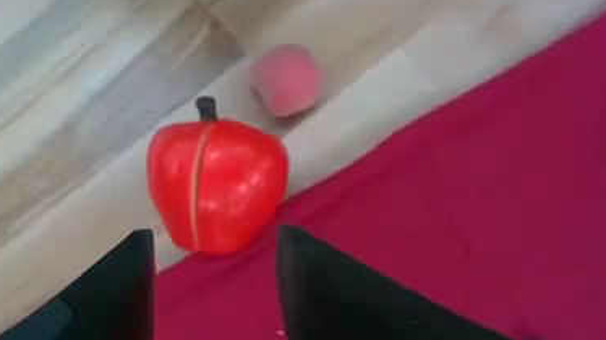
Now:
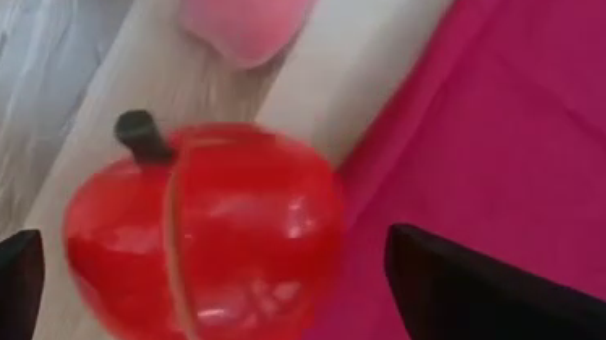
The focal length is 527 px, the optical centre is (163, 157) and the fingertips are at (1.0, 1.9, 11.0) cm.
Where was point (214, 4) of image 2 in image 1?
[270, 72]
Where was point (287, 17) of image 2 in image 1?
[302, 92]
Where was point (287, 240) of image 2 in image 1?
[251, 182]
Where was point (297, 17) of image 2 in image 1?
[310, 97]
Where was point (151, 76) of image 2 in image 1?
[225, 104]
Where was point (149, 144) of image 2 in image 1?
[208, 114]
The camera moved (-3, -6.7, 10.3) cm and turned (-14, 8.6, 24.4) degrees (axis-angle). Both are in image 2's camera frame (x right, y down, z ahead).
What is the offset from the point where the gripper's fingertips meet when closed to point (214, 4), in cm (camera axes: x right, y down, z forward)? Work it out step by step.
Match in image 1: (270, 72)
Lens distortion: small
With the camera's turn undone = (270, 72) rotated by (14, -8.6, -24.4) degrees = (121, -86)
Shift in x = 121 - 214 = -93 px
Pixels from centre = 121 - 163 = -42 px
Depth = (focal length * move right - pixels from centre * move ahead) / shift = (527 * (-3) - (-42) * 10.3) / (-93) = (-1581 - (-432.6)) / (-93) = -1148.4 / (-93) = 12.3 cm
Right of the camera = (x - centre x) * depth / focal length = (214 - 163) * 12.3 / 527 = 1.2 cm
Down from the camera = (y - centre y) * depth / focal length = (4 - 157) * 12.3 / 527 = -3.6 cm
From the fingertips = (right, down, depth) - fingertips = (1.2, -3.6, 12.3) - (1.0, 1.9, 11.0) = (0.2, -5.5, 1.3) cm
Between the fingers? no
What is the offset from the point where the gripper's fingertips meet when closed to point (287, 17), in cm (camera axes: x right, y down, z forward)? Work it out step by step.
Match in image 1: (302, 92)
Lens distortion: small
With the camera's turn undone = (302, 92) rotated by (14, -8.6, -24.4) degrees = (160, -78)
Shift in x = 160 - 287 = -127 px
Pixels from centre = 160 - 163 = -3 px
Depth = (focal length * move right - pixels from centre * move ahead) / shift = (527 * (-3) - (-3) * 10.3) / (-127) = (-1581 - (-30.9)) / (-127) = -1550.1 / (-127) = 12.2 cm
Right of the camera = (x - centre x) * depth / focal length = (287 - 163) * 12.2 / 527 = 2.9 cm
Down from the camera = (y - centre y) * depth / focal length = (17 - 157) * 12.2 / 527 = -3.2 cm
From the fingertips = (right, down, depth) - fingertips = (2.9, -3.2, 12.2) - (1.0, 1.9, 11.0) = (1.9, -5.1, 1.2) cm
Between the fingers? no
